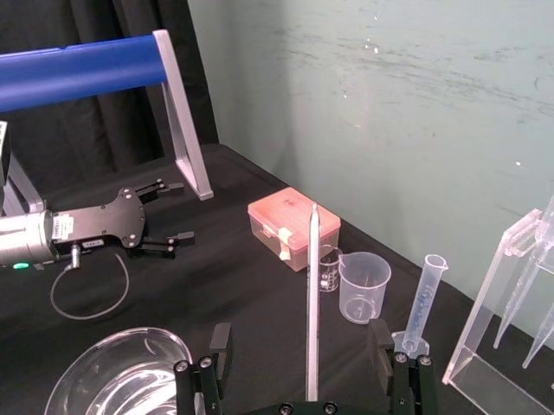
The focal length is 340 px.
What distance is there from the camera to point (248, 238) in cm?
53.6

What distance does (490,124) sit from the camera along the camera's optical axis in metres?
0.568

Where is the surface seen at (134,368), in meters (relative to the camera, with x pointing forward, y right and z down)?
(0.274, -0.118, 0.126)

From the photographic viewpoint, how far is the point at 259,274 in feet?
1.546

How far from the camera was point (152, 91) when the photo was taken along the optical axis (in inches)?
34.77

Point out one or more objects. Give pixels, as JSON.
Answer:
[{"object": "thermometer", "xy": [312, 303]}]

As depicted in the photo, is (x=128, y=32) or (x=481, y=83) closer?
(x=481, y=83)

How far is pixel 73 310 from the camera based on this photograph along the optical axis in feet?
1.427

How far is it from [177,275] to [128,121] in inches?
28.04

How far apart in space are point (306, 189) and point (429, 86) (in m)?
0.546

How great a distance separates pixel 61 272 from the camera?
49.8cm

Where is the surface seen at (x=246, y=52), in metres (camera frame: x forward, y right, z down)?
(1.085, -0.109, -0.515)

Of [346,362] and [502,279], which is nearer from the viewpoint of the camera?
[502,279]

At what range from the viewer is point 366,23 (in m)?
0.683

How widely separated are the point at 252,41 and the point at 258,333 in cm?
92.5

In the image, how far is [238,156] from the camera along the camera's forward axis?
0.775m

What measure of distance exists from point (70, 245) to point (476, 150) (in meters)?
0.643
